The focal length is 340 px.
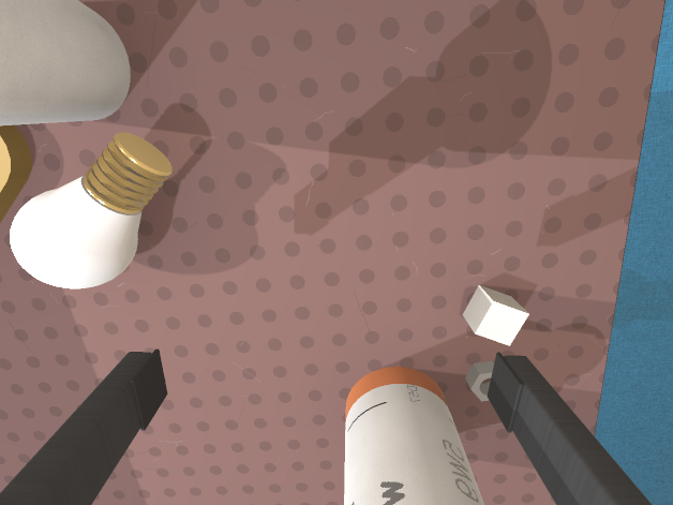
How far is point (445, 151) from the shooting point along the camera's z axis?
0.538 ft

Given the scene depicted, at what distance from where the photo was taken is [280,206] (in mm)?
176

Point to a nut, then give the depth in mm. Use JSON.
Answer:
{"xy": [478, 376], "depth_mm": 192}

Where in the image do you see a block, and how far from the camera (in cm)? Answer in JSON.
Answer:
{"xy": [494, 315], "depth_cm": 16.9}

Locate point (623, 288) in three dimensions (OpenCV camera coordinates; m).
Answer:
(0.823, 0.104, 0.969)

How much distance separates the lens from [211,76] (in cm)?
15.8

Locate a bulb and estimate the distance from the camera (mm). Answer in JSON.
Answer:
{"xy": [90, 218], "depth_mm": 141}

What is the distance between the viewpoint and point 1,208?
17.7 cm

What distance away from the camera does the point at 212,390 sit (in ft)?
0.705

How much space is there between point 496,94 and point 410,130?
0.041 meters

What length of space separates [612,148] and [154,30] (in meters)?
0.220

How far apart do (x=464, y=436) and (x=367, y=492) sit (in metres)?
0.107

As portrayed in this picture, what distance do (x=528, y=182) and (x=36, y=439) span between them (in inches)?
13.80

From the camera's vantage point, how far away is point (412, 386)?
188 mm

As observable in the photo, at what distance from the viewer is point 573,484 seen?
0.076 m

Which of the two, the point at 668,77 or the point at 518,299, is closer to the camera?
the point at 518,299

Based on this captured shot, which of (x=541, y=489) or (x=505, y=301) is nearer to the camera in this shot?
(x=505, y=301)

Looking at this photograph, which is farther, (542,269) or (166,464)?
(166,464)

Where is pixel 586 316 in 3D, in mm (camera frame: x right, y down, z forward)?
(140, 36, 189)

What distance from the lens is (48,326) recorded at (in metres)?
0.204
